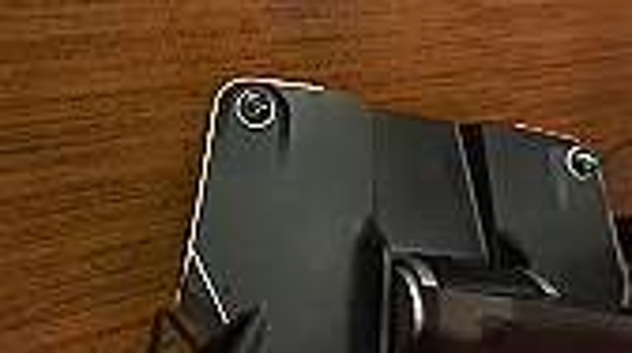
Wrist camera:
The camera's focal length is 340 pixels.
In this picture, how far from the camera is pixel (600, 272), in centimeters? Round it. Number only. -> 53
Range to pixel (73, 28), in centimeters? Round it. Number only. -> 70
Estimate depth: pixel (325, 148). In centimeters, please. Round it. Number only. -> 47
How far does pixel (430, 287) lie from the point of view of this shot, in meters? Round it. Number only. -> 0.35
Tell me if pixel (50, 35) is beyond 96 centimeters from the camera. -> no
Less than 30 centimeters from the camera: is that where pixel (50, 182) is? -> no
